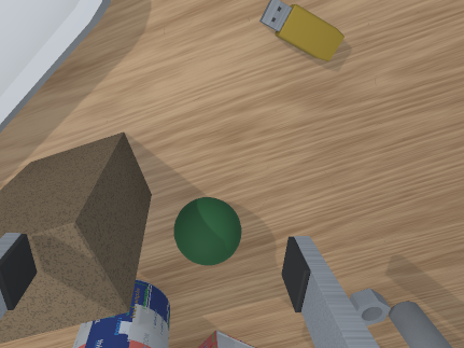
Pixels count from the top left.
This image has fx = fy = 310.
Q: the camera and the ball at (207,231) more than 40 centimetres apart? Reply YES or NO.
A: NO
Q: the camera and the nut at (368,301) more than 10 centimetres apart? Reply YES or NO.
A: YES
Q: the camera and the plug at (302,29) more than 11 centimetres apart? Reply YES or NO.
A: YES
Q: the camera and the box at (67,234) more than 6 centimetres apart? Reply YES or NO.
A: YES
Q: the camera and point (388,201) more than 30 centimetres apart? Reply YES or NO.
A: NO
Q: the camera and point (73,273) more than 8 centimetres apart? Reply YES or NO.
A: YES
